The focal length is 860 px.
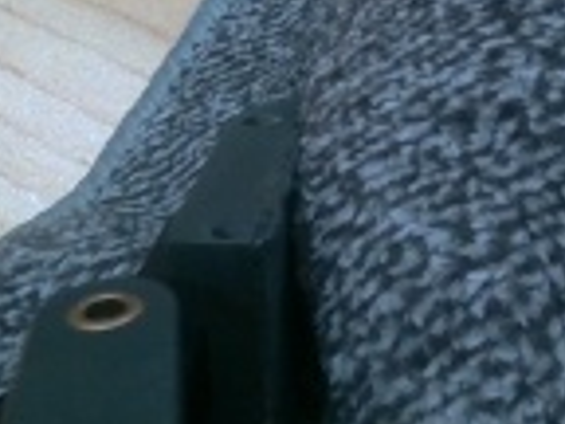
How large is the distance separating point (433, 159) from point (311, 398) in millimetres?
24

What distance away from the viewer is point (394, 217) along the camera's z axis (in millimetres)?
74

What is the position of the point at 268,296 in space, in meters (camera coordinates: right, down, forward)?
(-0.001, 0.007, 0.073)

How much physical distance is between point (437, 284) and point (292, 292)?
0.050ft

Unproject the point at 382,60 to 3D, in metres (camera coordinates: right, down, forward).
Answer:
(0.010, -0.015, 0.083)

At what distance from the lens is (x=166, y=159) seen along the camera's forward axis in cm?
10.4

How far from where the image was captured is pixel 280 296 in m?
0.076

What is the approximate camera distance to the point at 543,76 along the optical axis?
2.93 inches

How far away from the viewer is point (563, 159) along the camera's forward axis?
0.235ft

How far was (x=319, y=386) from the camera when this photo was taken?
0.078 meters

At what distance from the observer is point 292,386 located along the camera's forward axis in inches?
3.11

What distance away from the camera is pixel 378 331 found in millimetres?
71

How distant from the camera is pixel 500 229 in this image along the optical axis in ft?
0.230

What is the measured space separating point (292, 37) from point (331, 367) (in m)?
0.051

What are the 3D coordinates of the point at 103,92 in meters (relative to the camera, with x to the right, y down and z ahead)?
(-0.026, -0.018, 0.130)
